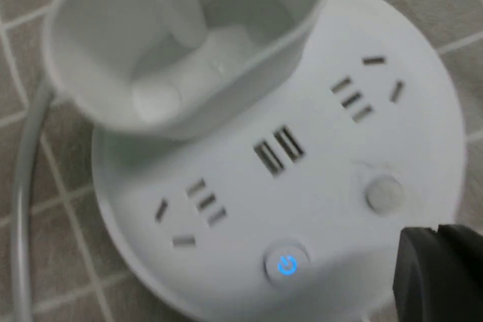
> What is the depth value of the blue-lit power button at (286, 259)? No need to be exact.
16 cm
